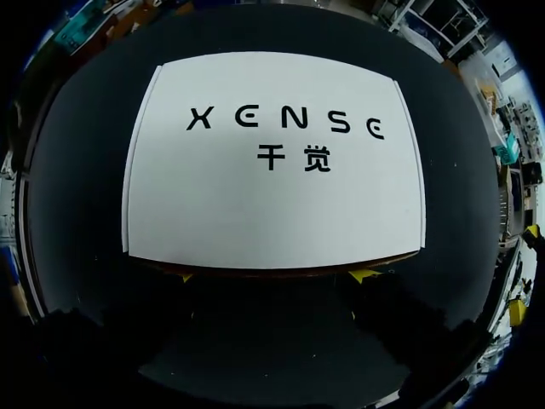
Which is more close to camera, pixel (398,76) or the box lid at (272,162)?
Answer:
The box lid at (272,162)
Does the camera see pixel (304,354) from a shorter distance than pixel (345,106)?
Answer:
No
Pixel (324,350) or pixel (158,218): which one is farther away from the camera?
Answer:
Pixel (324,350)
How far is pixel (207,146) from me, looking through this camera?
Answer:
About 0.078 m
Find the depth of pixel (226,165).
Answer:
About 0.078 m
